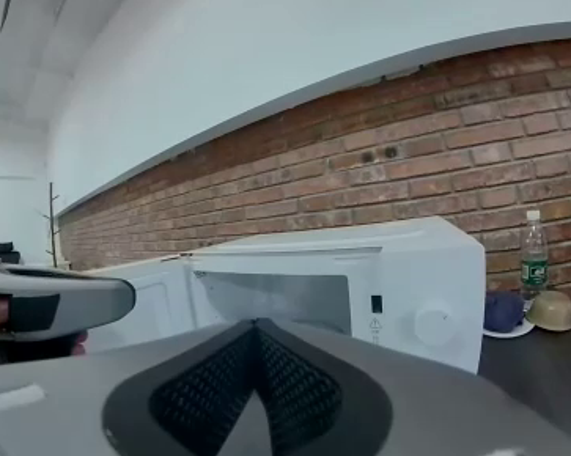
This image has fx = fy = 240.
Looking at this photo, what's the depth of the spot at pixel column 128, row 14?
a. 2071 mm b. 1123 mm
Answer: b.
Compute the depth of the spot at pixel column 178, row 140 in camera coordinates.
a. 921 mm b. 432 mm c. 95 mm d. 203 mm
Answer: a.
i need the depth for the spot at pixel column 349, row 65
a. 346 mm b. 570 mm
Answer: b.
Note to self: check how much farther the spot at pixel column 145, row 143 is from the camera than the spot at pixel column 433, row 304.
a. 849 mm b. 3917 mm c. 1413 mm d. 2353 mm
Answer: a.
